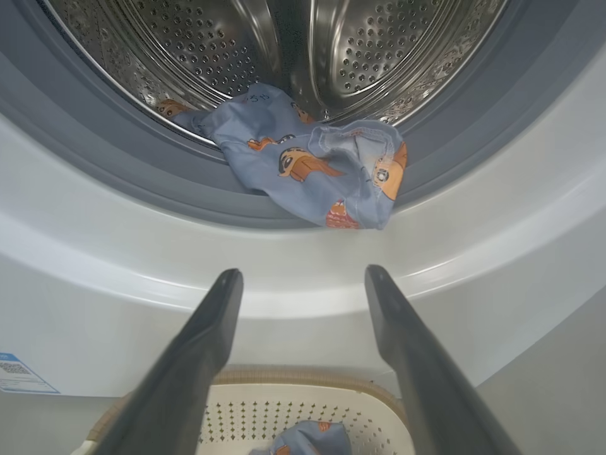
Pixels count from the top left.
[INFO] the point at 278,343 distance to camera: 29.0 cm.
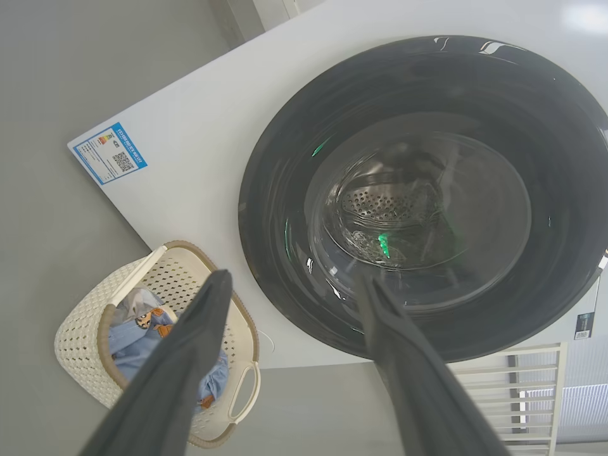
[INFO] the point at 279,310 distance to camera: 53.0 cm.
